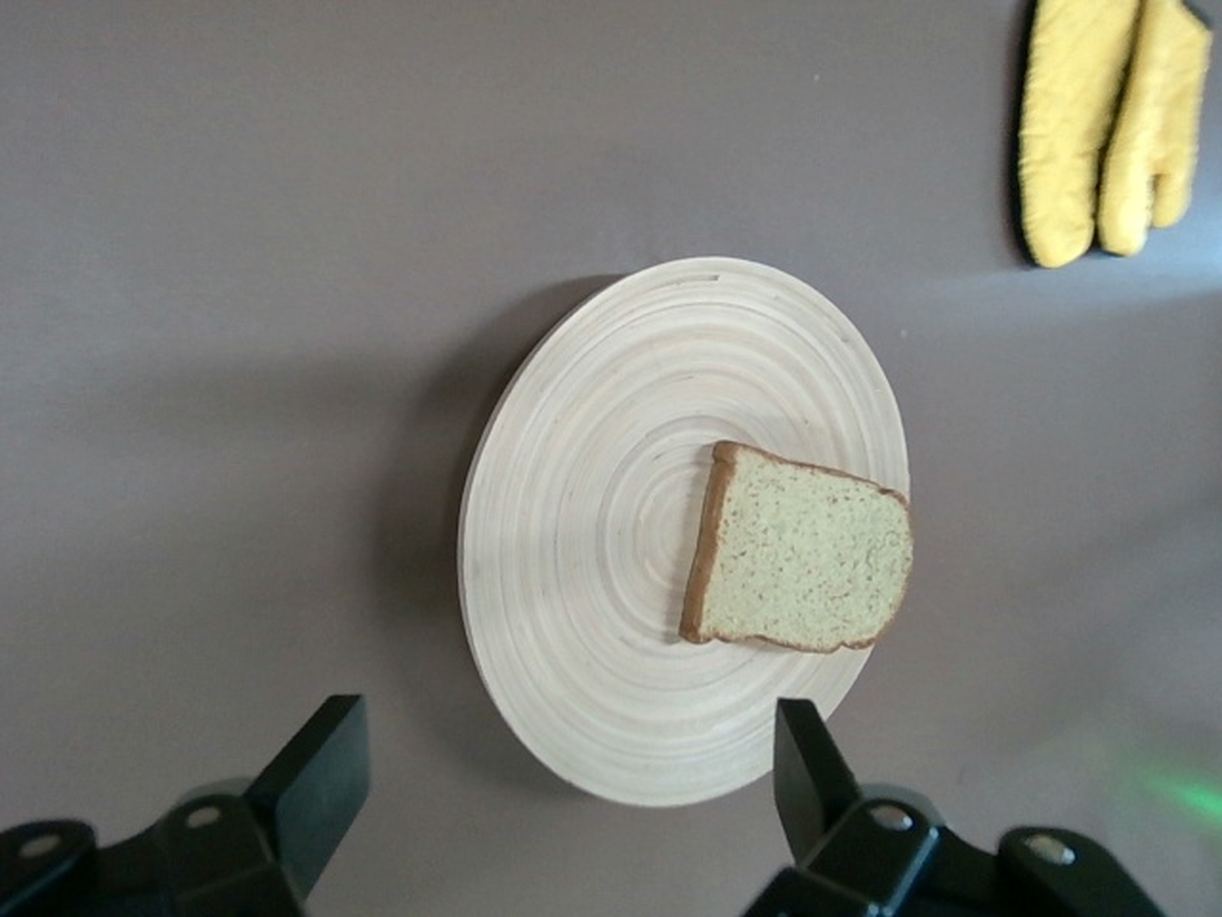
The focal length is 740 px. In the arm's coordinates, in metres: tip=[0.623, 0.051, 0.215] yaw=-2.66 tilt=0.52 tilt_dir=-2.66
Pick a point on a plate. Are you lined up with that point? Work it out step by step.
Plate: pixel (571, 574)
Spot straight below the gripper: (367, 564)
Offset right in the picture: about 0.101 m
Offset up in the picture: about -0.016 m
Picture right, in the arm's axes = (cos(yaw), sin(yaw)) = (cos(-2.66), sin(-2.66)) = (-0.886, -0.463)
Picture up, in the arm's axes = (-sin(yaw), cos(yaw)) = (0.463, -0.886)
Move = offset right * picture right + offset up * picture up = 0.101 * (-0.886, -0.463) + (-0.016) * (0.463, -0.886) = (-0.097, -0.033) m
Goal = tip + move = (0.623, 0.051) + (-0.097, -0.033) = (0.526, 0.018) m
Distance to move = sqrt((-0.097)^2 + (-0.033)^2) = 0.102 m
Lined up (within 0.02 m)? 0.102 >= 0.02, so no
